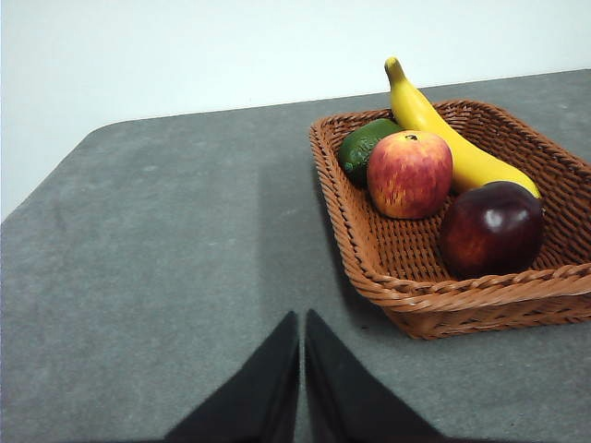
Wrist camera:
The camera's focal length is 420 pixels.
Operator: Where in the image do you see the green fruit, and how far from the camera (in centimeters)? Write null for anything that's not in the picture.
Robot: (364, 145), 39 cm
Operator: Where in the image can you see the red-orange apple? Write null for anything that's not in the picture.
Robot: (410, 173)
